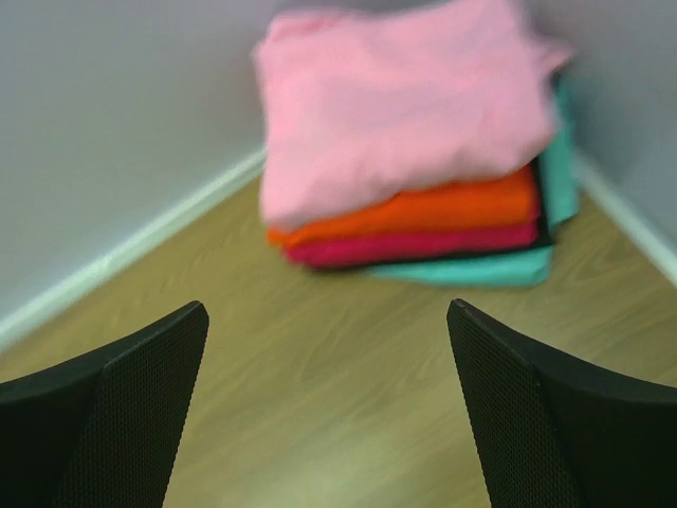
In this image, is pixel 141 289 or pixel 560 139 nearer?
pixel 560 139

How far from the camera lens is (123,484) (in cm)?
9.3

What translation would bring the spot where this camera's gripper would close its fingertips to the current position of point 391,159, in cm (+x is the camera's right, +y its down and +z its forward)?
(4.1, -8.8, 14.2)

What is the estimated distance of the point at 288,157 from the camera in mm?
342

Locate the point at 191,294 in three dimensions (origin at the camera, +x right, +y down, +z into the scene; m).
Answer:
(-0.171, 0.044, 0.473)

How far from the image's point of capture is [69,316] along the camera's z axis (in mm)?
530

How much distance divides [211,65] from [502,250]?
12.79 inches

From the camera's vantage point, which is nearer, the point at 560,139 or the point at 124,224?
the point at 560,139

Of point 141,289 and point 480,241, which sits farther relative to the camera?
point 141,289

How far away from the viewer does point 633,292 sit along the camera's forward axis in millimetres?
325

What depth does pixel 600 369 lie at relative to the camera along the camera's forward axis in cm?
8.4

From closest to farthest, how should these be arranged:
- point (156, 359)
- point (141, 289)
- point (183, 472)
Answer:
point (156, 359) → point (183, 472) → point (141, 289)

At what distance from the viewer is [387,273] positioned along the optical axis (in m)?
0.39

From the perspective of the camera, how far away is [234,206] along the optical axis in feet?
1.63

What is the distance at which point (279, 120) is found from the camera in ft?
1.20

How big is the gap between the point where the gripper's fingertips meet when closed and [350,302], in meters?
0.26

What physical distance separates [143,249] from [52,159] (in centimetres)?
14.8

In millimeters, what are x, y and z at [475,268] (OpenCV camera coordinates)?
(112, 10, 348)

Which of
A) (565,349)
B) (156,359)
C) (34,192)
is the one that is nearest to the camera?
(156,359)

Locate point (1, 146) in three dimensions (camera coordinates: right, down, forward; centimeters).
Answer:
(-31.8, -10.2, 38.4)

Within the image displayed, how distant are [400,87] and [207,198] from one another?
0.29 meters

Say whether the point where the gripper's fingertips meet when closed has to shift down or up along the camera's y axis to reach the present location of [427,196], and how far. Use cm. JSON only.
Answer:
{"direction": "up", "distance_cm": 6.4}

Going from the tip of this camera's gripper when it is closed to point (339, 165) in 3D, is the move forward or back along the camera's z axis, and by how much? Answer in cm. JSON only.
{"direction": "forward", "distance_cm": 15.8}

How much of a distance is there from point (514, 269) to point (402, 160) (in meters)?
0.13

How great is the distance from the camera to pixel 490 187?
0.30 meters

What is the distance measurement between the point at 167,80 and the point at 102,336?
30.9 cm

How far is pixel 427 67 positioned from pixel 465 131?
0.273ft
